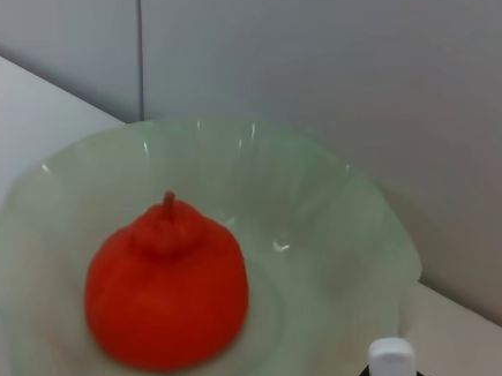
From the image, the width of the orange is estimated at 3.3 in.
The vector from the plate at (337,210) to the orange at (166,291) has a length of 4.7 in.
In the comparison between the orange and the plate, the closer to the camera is the orange.
